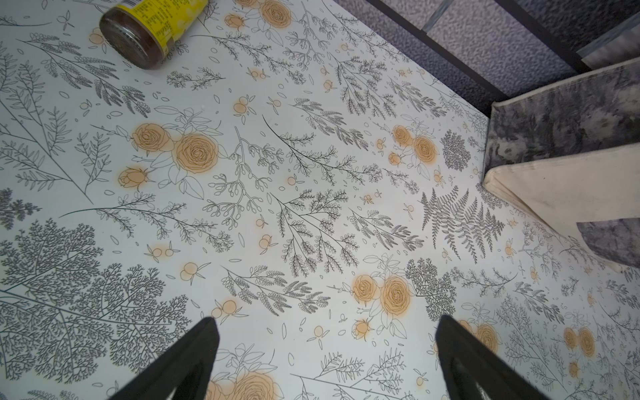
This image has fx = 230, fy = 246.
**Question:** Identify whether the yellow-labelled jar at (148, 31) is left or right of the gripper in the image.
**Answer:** Left

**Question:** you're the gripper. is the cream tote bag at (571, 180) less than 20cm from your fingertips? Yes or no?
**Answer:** No

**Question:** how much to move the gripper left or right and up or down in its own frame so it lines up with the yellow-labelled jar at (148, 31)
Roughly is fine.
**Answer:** Left by 15cm, then up by 12cm

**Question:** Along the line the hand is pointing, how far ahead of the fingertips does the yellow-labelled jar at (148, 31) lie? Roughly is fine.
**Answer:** 17cm

